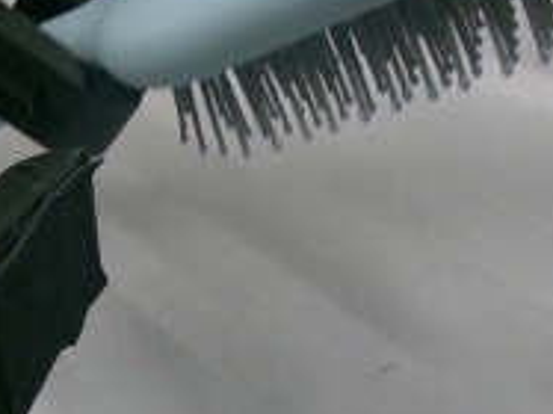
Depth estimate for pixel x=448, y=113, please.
About 9.3 in from the camera.

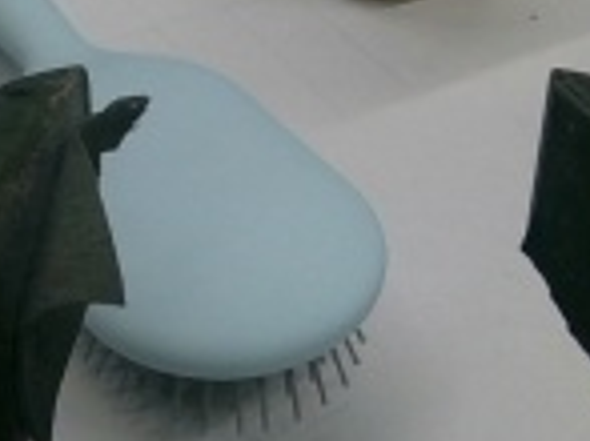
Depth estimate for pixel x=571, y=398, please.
About 8.8 in from the camera.

